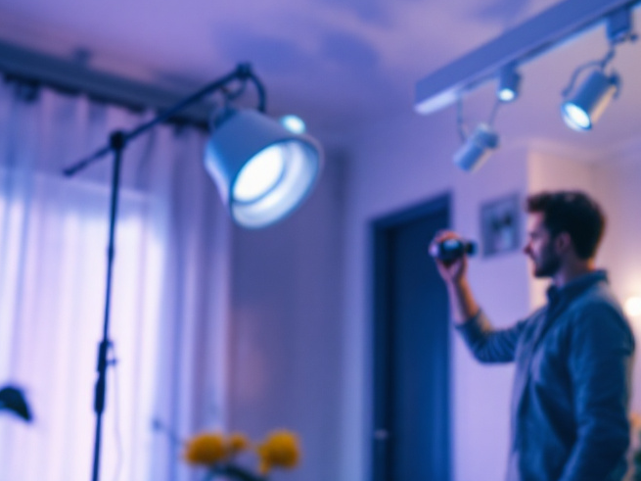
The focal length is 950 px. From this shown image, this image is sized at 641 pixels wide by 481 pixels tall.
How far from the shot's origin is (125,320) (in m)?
4.42

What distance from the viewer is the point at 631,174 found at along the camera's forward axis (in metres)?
4.95

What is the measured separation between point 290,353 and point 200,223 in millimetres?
900

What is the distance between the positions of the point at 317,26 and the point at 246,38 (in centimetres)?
35

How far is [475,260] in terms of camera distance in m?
4.76

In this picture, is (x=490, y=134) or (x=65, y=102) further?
(x=65, y=102)

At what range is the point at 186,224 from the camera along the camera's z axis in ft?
15.3

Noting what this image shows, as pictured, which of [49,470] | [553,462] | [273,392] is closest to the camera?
[553,462]

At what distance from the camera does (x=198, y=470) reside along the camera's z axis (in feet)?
14.9

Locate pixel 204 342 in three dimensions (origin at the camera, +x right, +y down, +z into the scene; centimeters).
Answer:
(-56, 49, 469)

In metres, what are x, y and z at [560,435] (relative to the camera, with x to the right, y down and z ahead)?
(0.54, 0.44, 2.14)

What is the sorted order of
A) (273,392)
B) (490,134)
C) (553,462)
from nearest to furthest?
1. (553,462)
2. (490,134)
3. (273,392)

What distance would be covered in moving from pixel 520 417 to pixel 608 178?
10.2 feet

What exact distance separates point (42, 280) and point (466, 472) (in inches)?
84.1

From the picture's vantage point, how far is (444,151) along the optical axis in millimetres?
4901

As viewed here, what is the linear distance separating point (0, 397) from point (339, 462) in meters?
2.51

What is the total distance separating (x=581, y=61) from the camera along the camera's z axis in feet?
13.2

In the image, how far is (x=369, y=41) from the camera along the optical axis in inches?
159

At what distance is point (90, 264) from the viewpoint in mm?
4345

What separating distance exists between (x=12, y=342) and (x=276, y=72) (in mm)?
1665

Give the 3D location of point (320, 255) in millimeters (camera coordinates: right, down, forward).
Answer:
(3, 81, 5365)

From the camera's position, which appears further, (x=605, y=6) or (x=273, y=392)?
(x=273, y=392)

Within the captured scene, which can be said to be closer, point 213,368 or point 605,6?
point 605,6
